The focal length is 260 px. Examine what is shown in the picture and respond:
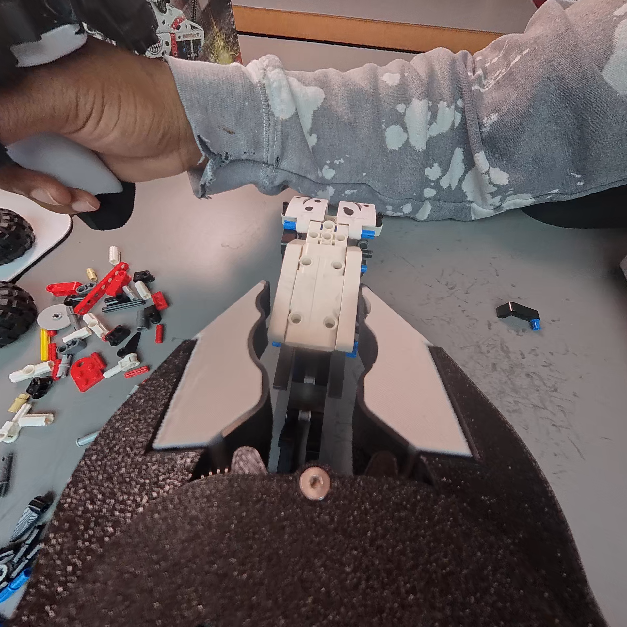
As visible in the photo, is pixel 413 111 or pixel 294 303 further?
pixel 413 111

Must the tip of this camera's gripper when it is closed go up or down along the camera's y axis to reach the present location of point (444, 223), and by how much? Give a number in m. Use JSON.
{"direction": "up", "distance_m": 0.079}

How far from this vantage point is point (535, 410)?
0.617 ft

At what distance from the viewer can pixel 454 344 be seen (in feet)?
0.692

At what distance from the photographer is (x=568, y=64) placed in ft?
0.553

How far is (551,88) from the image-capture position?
17.8 centimetres

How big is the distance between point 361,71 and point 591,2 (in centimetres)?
14.2

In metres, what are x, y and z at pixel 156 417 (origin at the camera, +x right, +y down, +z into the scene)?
(-0.041, 0.027, 0.068)

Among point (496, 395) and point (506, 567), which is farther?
point (496, 395)

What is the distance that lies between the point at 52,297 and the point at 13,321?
3.5cm

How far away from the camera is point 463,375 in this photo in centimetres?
8.1

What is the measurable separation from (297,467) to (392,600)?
0.424 feet

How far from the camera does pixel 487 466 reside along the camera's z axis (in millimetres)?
58

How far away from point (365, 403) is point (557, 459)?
0.193m

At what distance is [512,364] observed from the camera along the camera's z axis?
0.669ft

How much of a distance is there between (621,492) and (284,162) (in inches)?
12.33

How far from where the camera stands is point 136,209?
0.891 feet

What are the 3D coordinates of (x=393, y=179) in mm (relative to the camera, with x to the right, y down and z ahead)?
(68, -115, 225)

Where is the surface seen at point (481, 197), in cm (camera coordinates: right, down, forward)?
(15.5, -10.7, 24.2)

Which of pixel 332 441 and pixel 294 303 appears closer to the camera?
pixel 294 303

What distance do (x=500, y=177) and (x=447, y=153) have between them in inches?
1.89

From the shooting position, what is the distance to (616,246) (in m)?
0.262

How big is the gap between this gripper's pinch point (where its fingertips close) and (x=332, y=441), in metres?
0.104

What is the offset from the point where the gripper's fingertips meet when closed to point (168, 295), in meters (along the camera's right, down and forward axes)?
(-0.124, -0.001, 0.073)

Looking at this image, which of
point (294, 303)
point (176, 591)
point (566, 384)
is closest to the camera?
point (176, 591)

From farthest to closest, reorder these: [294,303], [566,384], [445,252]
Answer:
[445,252] > [566,384] > [294,303]

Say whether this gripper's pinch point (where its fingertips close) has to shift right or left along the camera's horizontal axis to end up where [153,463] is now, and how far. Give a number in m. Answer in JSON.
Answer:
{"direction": "left", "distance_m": 0.035}
